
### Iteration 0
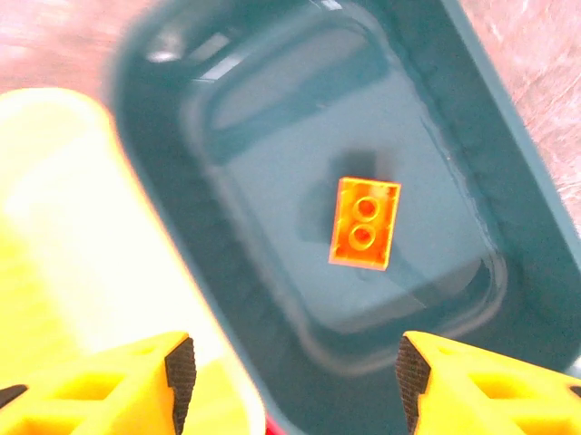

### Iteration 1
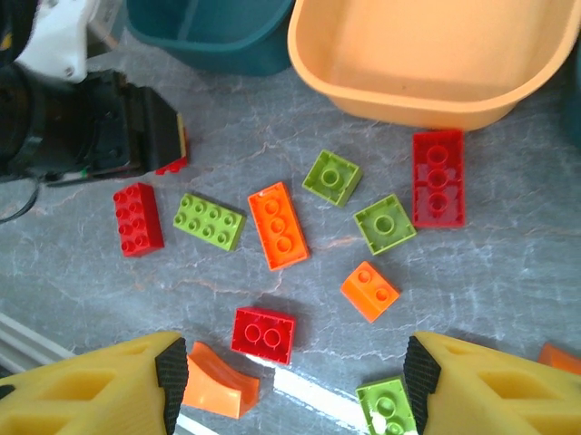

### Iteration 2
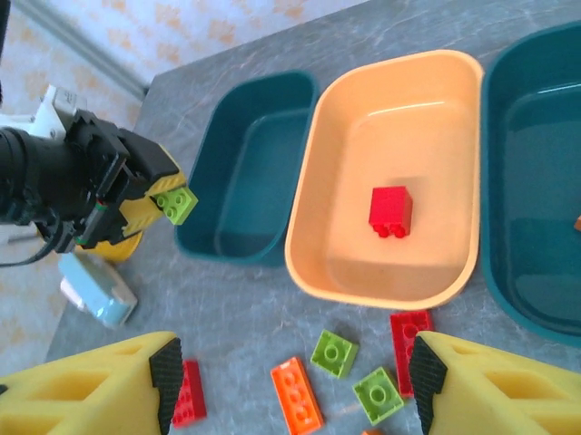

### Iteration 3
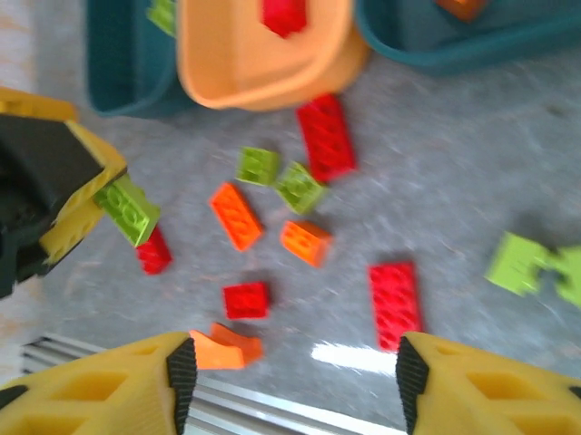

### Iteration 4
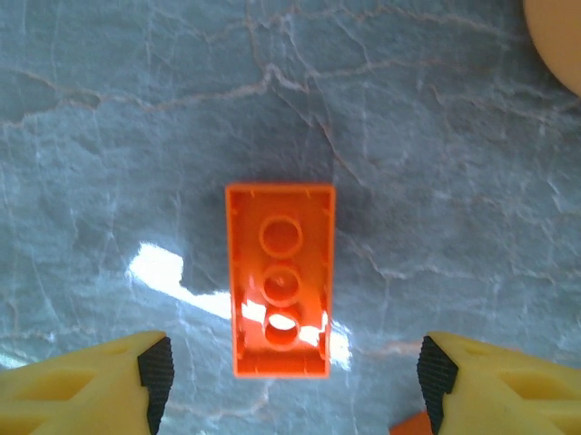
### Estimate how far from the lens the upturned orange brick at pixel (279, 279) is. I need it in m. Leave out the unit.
0.112

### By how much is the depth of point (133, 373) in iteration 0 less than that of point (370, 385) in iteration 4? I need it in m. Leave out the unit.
0.066

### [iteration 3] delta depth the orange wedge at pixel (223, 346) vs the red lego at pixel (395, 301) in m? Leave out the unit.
0.076

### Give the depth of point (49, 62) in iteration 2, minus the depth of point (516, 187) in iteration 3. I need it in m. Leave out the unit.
0.429

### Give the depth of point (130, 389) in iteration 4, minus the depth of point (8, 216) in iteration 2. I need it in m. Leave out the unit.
-0.138

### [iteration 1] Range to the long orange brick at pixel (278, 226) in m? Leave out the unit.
0.283

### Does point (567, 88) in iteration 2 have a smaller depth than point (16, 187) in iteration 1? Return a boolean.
True

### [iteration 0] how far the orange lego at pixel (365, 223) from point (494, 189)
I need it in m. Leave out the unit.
0.069

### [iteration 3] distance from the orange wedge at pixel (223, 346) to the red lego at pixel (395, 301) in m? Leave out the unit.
0.170

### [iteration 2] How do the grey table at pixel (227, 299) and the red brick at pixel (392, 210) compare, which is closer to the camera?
red brick

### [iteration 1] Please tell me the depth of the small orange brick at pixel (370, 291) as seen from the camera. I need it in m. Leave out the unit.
0.231

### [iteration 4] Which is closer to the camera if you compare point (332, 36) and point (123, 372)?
point (123, 372)

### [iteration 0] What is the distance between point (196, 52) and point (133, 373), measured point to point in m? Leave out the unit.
0.180

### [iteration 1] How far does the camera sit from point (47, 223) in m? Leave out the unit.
0.389

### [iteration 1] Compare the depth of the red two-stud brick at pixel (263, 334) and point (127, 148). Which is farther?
red two-stud brick at pixel (263, 334)

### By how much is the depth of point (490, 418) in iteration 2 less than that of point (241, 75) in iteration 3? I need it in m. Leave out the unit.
0.294

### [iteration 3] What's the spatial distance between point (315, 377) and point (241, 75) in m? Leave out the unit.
0.295

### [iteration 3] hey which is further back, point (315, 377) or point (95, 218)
point (315, 377)

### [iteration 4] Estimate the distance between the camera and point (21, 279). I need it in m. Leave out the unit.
0.124

